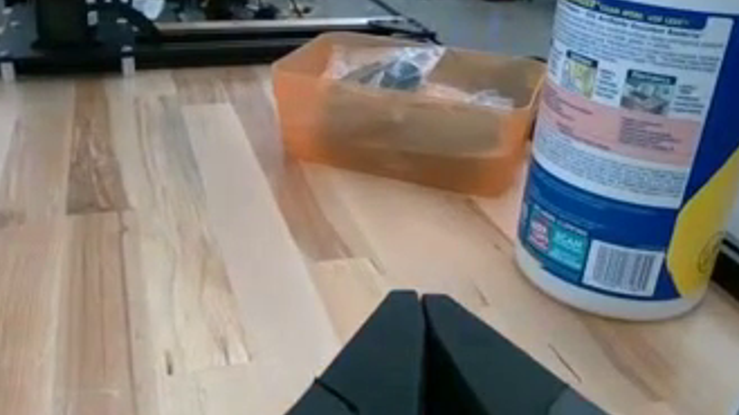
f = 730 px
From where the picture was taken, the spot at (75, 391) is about 0.32 m away.
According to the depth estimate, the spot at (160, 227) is 0.44 m from the camera.
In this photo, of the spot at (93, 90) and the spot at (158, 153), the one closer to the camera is the spot at (158, 153).
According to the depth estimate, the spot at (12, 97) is 0.62 m from the camera.
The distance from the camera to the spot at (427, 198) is 0.50 m.
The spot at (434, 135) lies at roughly 0.49 m from the camera.
